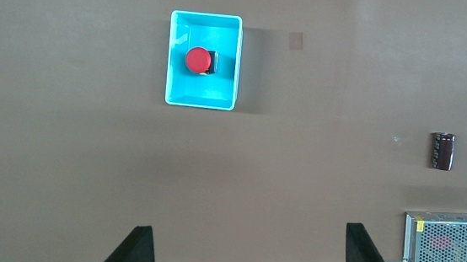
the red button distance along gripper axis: 13.4 inches.
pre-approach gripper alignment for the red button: Left 4.1 inches, then up 4.3 inches.
